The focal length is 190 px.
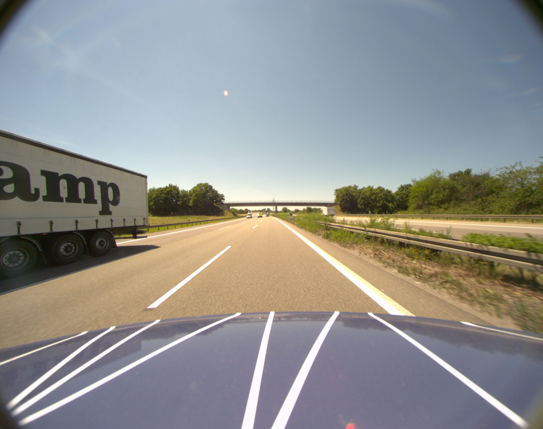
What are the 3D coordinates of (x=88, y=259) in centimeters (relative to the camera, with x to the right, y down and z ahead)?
(-779, 182, 808)

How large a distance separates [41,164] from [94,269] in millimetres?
3685

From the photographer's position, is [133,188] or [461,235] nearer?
[133,188]

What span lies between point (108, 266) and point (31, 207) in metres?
2.70

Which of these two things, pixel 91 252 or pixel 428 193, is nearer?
pixel 91 252

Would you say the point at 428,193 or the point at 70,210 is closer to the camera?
the point at 70,210

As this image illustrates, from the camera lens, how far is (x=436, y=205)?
4411 centimetres

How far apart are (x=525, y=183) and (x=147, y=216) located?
40.5 meters

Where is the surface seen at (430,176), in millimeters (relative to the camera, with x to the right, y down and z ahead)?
(32975, -8274, 39791)

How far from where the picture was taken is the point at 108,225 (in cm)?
832

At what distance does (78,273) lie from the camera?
6.03 meters

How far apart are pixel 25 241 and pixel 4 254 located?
849mm

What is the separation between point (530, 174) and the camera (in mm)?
26070

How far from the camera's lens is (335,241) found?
32.1 ft

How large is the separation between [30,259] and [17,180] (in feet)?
7.63

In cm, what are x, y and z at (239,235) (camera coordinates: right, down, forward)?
(-259, 149, 1479)

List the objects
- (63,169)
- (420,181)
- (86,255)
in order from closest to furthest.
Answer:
(63,169), (86,255), (420,181)

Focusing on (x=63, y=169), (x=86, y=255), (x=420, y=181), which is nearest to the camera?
(x=63, y=169)

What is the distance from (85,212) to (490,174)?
47824mm

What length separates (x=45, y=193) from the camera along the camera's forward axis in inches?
239

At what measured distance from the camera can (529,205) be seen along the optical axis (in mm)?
24370

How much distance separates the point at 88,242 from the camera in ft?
24.4

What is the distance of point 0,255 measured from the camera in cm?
507
